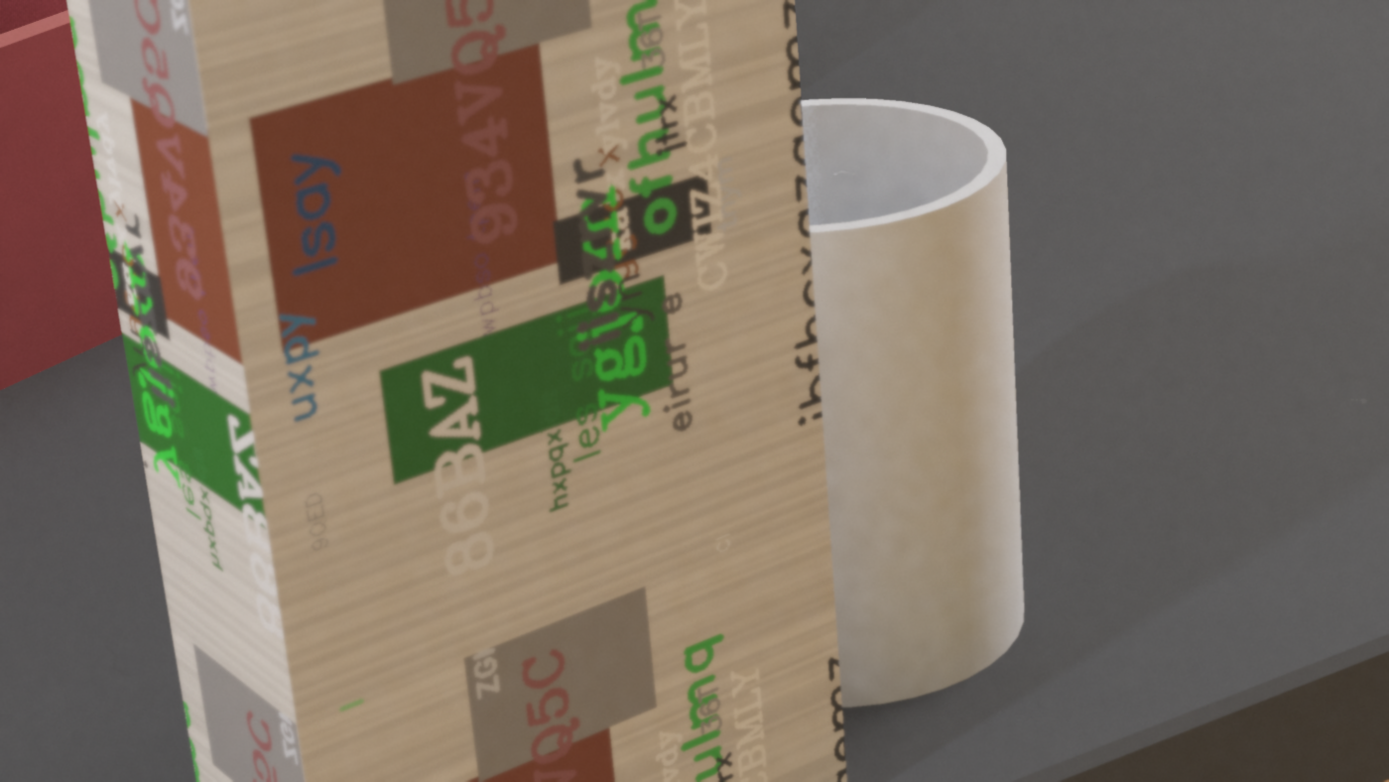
Question: What's the depth to the surface at (1265, 608)?
Answer: The depth is 560 mm.

Question: What's the camera depth reading for the surface at (616, 188)?
Answer: Looks like 446 mm.

Question: Q: distance between the surface at (85, 169) and the surface at (616, 188)?
Answer: Looks like 285 mm.

